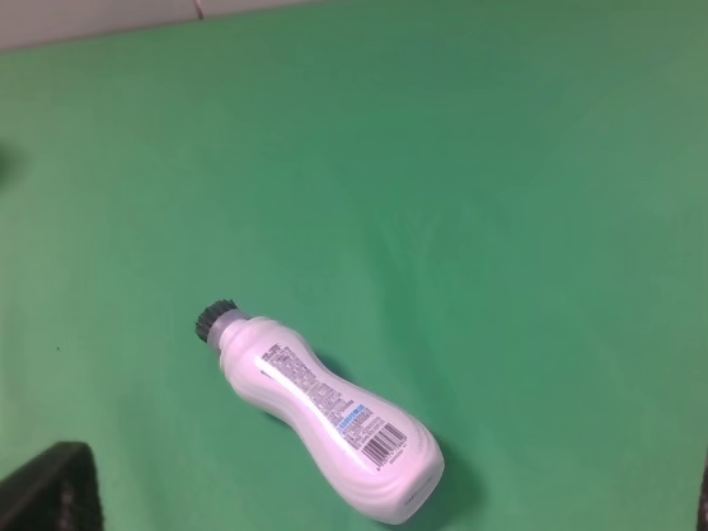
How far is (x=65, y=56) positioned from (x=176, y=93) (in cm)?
11.3

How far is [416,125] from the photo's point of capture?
0.544 meters

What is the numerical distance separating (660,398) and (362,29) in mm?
376

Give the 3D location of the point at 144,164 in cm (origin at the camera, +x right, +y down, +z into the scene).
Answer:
(-14.5, -7.0, 54.0)

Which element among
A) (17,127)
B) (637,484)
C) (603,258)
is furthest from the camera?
(17,127)

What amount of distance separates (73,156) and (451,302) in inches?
11.51

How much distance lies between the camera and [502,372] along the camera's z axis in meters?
0.408

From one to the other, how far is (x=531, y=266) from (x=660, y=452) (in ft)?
0.421

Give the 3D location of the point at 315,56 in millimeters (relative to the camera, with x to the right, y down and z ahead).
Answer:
(-30, -163, 607)

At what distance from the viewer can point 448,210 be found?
19.24 inches

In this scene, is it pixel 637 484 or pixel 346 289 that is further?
pixel 346 289

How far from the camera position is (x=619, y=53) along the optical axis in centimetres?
57.6

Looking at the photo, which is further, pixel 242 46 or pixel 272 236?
pixel 242 46

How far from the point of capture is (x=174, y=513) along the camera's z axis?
375mm

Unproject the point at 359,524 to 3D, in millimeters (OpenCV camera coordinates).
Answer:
(2, 121, 363)

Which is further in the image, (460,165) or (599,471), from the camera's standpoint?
(460,165)

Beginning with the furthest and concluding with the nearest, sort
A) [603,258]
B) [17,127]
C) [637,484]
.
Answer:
[17,127] > [603,258] > [637,484]

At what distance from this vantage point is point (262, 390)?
0.389 m

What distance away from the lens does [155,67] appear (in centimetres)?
61.3

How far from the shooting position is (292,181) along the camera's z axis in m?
0.518

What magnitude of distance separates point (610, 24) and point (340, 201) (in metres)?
0.270

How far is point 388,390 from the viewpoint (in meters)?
0.407

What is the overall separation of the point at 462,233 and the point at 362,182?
0.259 feet
